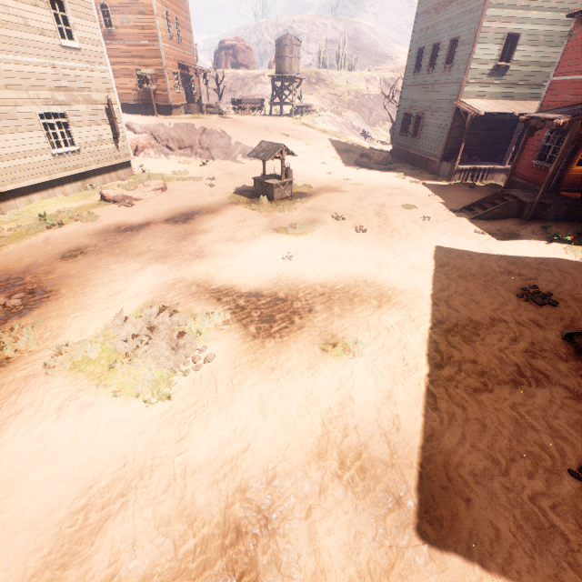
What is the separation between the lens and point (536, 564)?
306 cm

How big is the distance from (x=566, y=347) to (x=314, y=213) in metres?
8.89

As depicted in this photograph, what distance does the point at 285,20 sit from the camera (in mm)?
67812

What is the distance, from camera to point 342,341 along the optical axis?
19.0 ft

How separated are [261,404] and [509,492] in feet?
11.2

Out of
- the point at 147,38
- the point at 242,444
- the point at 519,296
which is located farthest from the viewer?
the point at 147,38

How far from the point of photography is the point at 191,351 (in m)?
5.12

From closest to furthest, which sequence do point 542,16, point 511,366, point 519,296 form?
point 511,366, point 519,296, point 542,16

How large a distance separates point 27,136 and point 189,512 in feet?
48.9

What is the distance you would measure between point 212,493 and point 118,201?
12.9 meters

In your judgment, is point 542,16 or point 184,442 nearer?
point 184,442

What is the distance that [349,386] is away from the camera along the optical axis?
4.89m

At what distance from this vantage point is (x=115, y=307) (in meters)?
6.57

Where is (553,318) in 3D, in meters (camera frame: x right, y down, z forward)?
(5.93, 0.63, 6.58)

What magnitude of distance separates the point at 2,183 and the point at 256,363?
12748 millimetres

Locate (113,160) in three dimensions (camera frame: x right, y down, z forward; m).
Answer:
(-9.43, -6.92, 15.43)

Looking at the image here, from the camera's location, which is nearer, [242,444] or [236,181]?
[242,444]

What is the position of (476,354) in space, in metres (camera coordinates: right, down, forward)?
(3.56, 1.22, 5.60)

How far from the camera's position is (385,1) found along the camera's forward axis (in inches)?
3002

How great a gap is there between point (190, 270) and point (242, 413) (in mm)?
4717

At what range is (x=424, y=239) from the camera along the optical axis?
10141mm

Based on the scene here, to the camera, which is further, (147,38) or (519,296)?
(147,38)

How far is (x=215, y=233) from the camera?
10.4m
